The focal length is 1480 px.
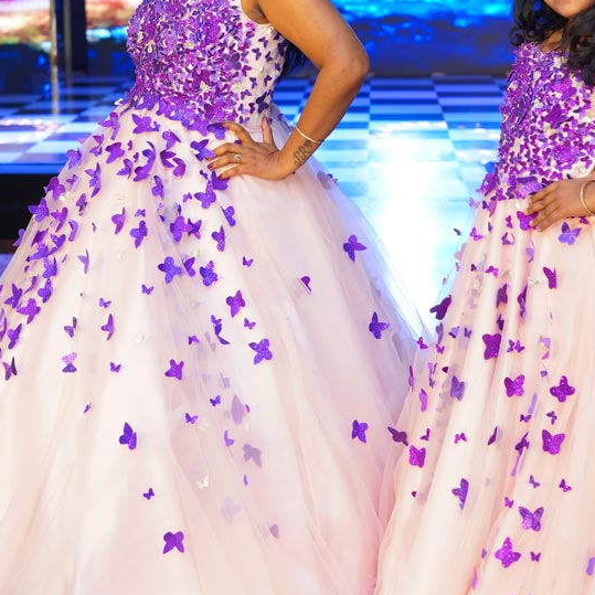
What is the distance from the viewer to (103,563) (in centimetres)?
232

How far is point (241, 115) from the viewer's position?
8.54 feet

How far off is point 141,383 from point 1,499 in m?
0.30

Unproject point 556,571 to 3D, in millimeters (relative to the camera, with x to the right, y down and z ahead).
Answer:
(388, 409, 2227)

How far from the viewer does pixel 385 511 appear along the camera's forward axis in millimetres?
2479

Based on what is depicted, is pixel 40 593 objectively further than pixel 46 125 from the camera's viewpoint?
No

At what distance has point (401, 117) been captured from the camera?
31.6 ft

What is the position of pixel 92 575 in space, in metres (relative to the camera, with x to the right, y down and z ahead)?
(-0.31, 0.42, 2.32)

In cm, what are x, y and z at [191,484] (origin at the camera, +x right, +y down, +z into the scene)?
(-17, 29, 236)

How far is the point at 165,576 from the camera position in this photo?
2320 millimetres

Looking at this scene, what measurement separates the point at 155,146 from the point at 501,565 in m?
0.92

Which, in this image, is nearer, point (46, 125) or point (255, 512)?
point (255, 512)

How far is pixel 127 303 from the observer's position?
2.43 metres

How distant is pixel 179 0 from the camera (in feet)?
8.37

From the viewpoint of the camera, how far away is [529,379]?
90.7 inches

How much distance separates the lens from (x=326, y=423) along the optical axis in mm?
2476

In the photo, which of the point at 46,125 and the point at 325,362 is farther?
the point at 46,125

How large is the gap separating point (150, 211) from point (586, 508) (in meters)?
0.86

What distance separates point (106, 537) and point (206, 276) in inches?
17.9

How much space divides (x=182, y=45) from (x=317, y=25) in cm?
24

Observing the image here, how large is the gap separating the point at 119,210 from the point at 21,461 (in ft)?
1.45
